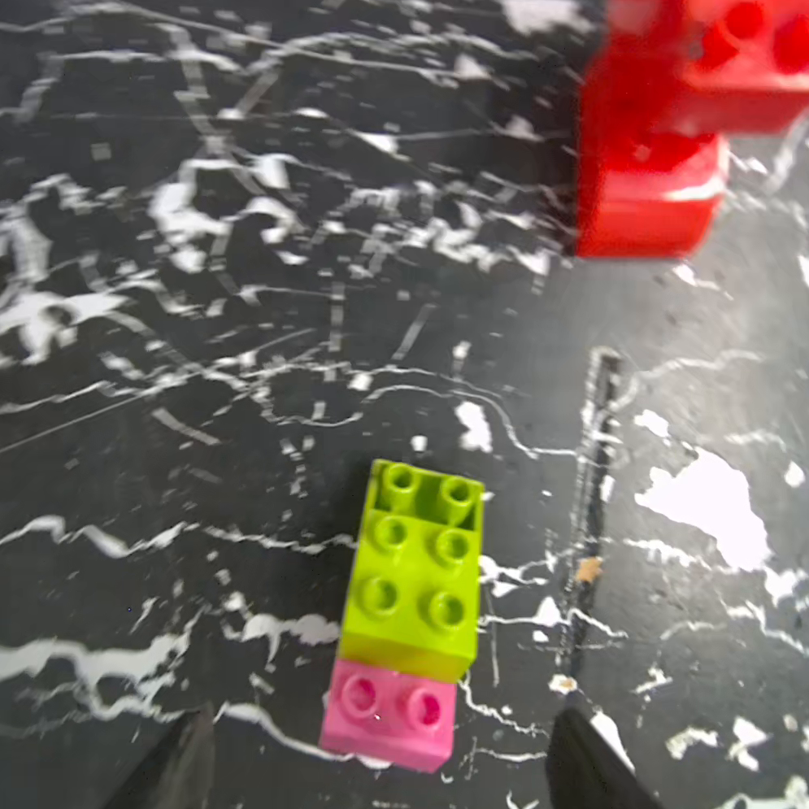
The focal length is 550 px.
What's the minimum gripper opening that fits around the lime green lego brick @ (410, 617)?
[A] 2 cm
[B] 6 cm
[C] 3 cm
C

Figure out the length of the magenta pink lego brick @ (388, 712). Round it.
3 cm

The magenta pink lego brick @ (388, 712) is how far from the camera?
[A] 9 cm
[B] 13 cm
B

